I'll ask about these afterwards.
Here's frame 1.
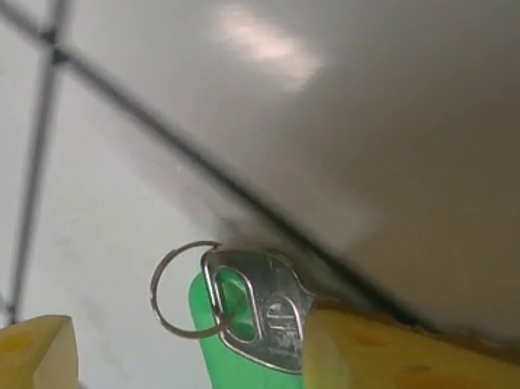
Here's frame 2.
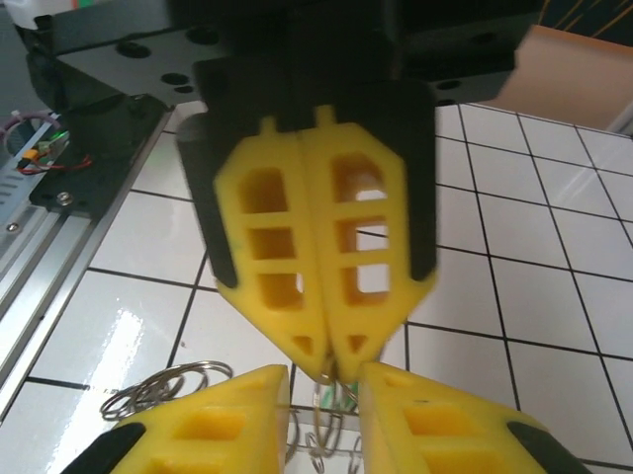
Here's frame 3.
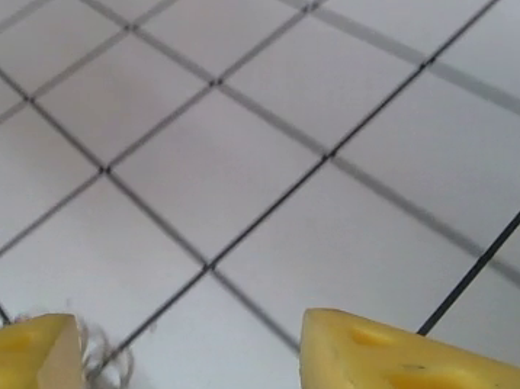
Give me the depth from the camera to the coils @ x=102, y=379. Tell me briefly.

28.5 centimeters, roughly.

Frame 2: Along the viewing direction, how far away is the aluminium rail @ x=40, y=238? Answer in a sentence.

It's 36.1 centimeters away.

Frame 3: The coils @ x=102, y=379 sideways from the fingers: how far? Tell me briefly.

4.0 centimeters left, roughly.

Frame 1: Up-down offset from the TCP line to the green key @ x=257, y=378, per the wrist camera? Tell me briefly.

1.8 centimeters down in the wrist view.

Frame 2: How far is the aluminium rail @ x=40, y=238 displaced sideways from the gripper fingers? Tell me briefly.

Approximately 26.1 centimeters left.

